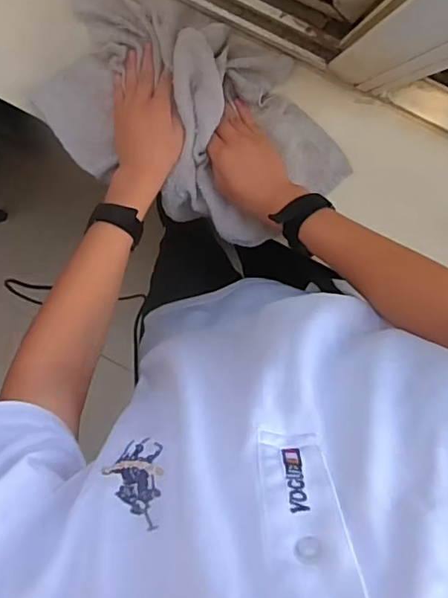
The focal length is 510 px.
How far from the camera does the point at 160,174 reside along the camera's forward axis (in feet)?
1.922

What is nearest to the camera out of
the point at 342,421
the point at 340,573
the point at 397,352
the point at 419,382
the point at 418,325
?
the point at 340,573

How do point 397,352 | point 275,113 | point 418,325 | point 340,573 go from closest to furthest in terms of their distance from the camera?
1. point 340,573
2. point 397,352
3. point 418,325
4. point 275,113

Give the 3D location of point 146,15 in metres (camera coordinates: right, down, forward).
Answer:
(-0.097, -0.359, 0.575)

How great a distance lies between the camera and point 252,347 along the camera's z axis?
16.01 inches

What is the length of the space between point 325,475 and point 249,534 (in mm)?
46

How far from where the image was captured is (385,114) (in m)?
0.645

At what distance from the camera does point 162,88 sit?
58.7cm

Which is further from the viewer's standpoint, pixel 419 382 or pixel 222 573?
pixel 419 382

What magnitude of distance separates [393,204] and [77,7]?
19.36 inches

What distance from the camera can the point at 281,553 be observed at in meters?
0.238

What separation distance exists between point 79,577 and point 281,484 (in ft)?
0.313

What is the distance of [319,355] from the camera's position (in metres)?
0.375

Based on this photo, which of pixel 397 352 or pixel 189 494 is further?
pixel 397 352

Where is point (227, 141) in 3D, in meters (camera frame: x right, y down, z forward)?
(0.005, -0.193, 0.593)

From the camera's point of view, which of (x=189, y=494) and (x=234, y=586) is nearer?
(x=234, y=586)

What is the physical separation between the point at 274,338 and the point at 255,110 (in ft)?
1.101

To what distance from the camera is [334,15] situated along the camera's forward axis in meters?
0.566

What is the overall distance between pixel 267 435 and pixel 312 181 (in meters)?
0.405

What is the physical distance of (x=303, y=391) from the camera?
33.7cm

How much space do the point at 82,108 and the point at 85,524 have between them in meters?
0.498

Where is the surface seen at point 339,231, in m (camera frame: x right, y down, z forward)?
(0.121, -0.077, 0.548)

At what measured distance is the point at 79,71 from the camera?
60.2cm
